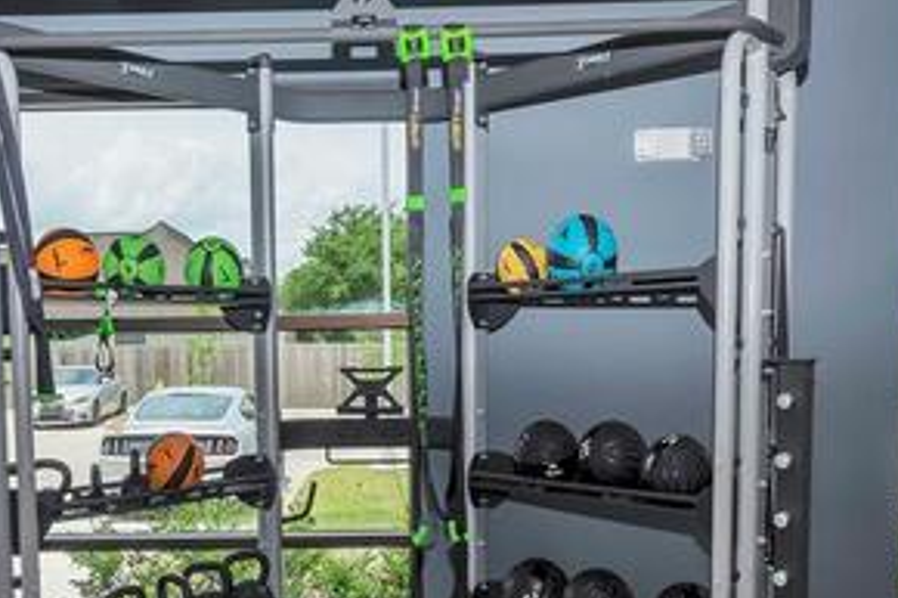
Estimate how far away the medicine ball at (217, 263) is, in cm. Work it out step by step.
Edge pixels: (184, 264), (244, 264)
True span ≈ 18.3 cm
Span in pixels = 244 - 184 = 60 px
Focal length ≈ 960 px
Distance from the camera = focal length · true span / span in pixels = 960 · 18.3 / 60 = 292.8 cm
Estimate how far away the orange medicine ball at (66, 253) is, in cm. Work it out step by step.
Edge pixels: (32, 256), (101, 256)
True span ≈ 18.9 cm
Span in pixels = 101 - 32 = 69 px
Distance from the camera = focal length · true span / span in pixels = 960 · 18.9 / 69 = 263.0 cm
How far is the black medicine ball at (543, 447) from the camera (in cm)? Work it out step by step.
Edge pixels: (515, 448), (579, 447)
True span ≈ 19.5 cm
Span in pixels = √((579 - 515)² + (448 - 447)²) = 64 px
Distance from the camera = focal length · true span / span in pixels = 960 · 19.5 / 64 = 292.5 cm
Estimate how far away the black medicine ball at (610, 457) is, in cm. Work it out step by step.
Edge pixels: (580, 452), (648, 452)
True span ≈ 20.0 cm
Span in pixels = 648 - 580 = 68 px
Distance from the camera = focal length · true span / span in pixels = 960 · 20.0 / 68 = 282.4 cm
